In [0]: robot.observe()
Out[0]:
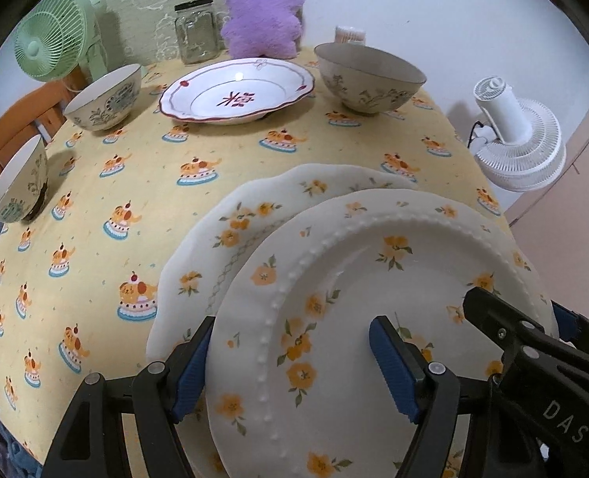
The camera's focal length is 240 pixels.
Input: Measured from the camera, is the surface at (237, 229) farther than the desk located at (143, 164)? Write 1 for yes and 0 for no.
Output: 0
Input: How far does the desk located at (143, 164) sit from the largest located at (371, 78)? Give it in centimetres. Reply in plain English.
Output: Roughly 23.4 centimetres in a straight line.
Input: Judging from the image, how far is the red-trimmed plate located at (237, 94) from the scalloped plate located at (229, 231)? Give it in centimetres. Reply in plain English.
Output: About 21.8 centimetres, straight-line.
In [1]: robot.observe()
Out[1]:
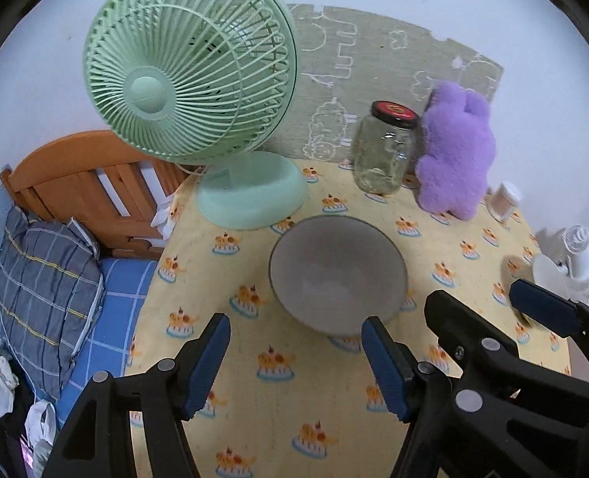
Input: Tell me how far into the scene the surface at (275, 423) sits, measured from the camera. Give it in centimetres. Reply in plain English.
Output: About 17.8 centimetres.
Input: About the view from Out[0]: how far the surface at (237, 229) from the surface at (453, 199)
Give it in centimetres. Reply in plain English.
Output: Best guess: 20.0 centimetres.
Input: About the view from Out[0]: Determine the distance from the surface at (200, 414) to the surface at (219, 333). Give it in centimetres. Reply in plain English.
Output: Somewhere around 6.8 centimetres.
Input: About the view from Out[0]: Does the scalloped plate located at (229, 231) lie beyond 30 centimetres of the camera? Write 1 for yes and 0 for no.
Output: 0
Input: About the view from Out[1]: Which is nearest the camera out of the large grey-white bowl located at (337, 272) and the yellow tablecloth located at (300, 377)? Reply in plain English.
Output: The closer one is the yellow tablecloth.
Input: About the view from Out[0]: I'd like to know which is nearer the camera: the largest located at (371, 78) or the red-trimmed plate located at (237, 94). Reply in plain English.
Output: That's the largest.
